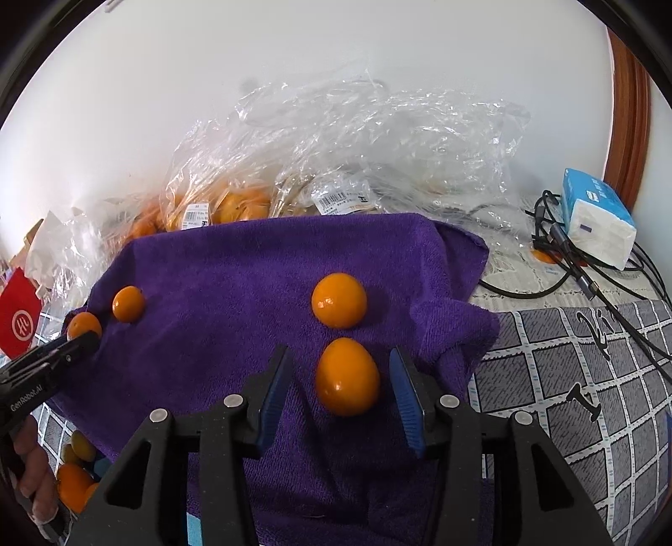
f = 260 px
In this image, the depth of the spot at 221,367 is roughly 5.8 in.
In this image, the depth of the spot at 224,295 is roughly 7.7 in.
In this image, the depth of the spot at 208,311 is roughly 7.2 in.
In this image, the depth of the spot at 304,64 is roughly 8.9 in.
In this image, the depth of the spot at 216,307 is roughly 7.3 in.
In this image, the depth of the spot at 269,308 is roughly 7.1 in.
